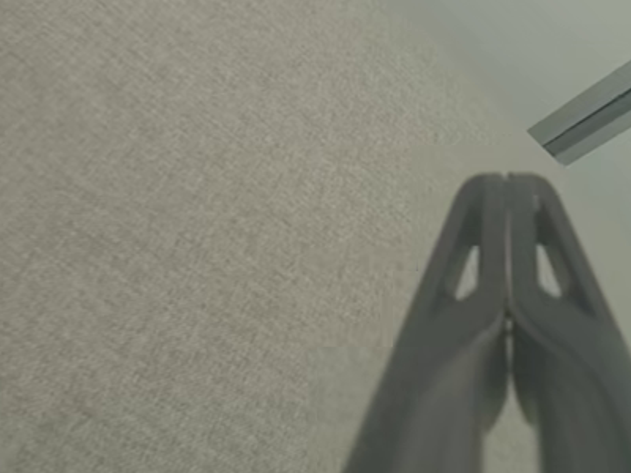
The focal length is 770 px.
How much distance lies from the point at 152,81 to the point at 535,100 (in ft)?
1.84

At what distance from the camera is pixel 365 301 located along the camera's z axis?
25.3cm

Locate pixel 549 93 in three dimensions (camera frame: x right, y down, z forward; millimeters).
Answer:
(225, -137, 722)

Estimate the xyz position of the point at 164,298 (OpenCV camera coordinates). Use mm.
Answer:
(-35, 15, 208)

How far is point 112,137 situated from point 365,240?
0.289 feet

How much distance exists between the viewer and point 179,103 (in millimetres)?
243

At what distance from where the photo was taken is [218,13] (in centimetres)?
28.0

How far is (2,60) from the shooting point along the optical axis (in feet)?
0.69

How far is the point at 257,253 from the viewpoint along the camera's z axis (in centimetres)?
23.4

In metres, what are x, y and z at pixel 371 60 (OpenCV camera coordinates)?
(0.024, -0.077, 0.340)

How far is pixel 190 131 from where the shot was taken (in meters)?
0.24

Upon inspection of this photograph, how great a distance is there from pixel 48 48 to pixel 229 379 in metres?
0.10

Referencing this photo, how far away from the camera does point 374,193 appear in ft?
0.93

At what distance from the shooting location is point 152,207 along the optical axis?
8.59 inches

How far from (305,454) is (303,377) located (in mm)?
21

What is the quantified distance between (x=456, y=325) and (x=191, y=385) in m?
0.13

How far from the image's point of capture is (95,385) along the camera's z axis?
18.7 centimetres
